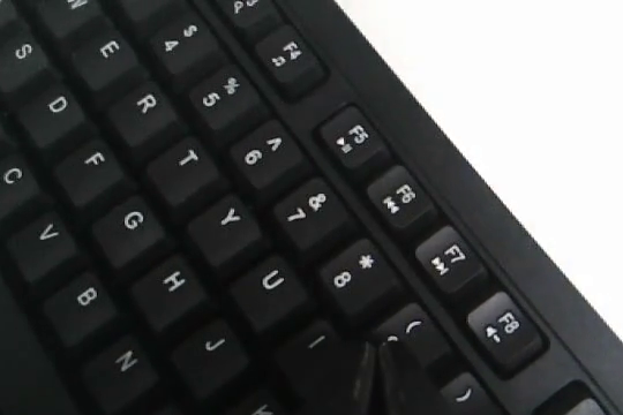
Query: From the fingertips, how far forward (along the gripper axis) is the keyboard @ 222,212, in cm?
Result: 3.0 cm.
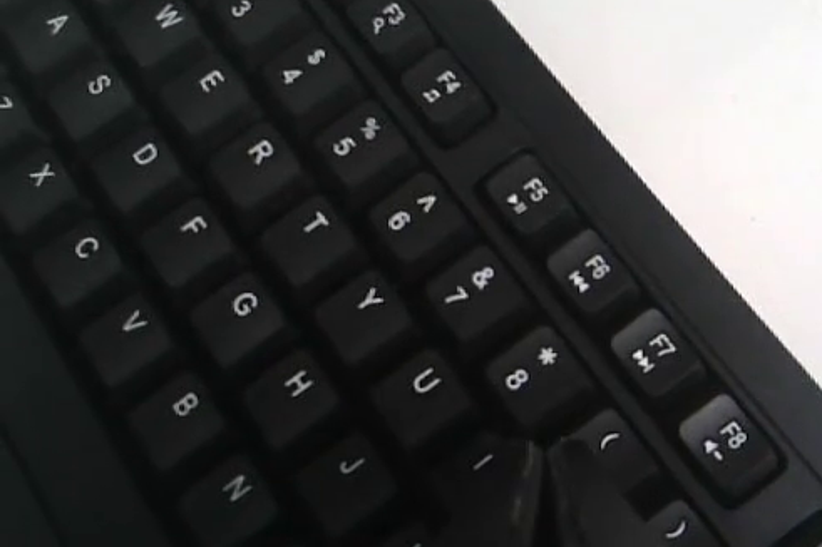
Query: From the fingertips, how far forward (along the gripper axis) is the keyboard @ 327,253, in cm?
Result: 4.8 cm.
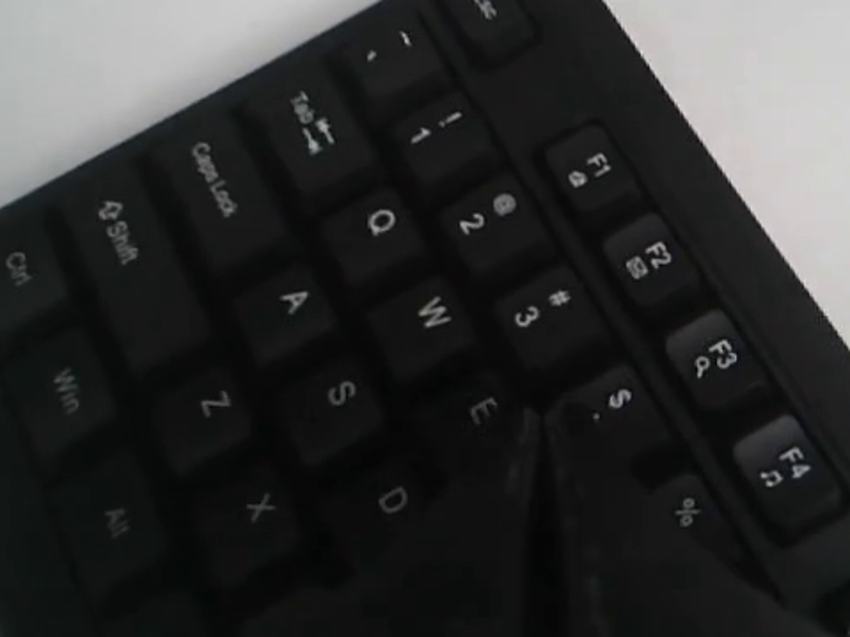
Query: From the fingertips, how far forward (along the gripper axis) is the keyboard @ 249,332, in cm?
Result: 3.2 cm.
